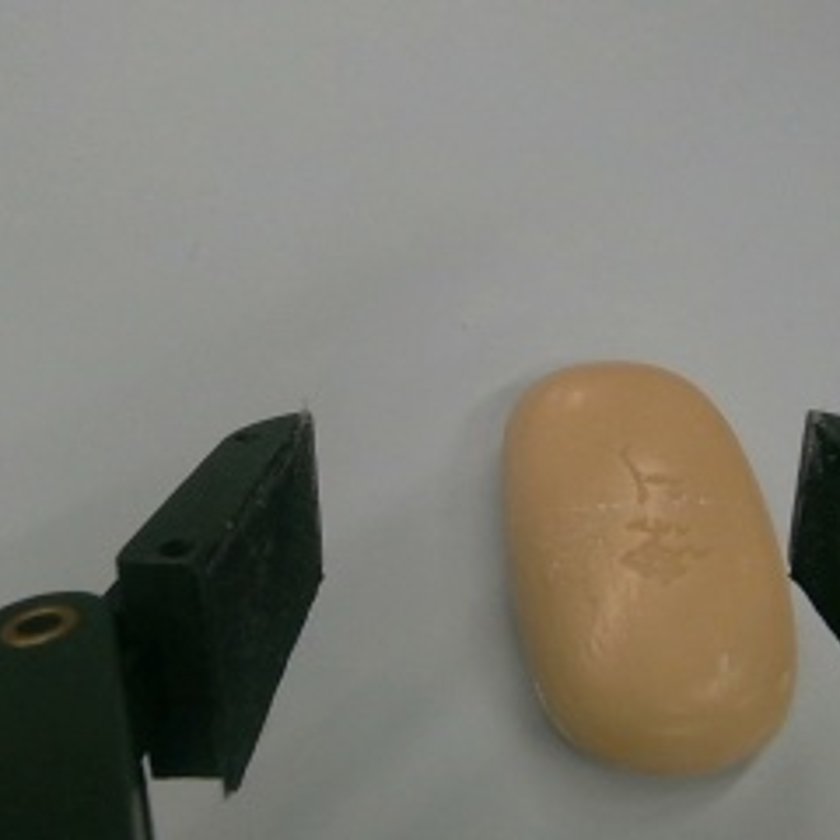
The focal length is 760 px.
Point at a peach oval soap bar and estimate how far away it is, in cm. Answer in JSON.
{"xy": [645, 561], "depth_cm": 15.0}
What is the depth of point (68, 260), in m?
0.212
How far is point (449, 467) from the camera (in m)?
0.186
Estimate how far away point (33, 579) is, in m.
0.163
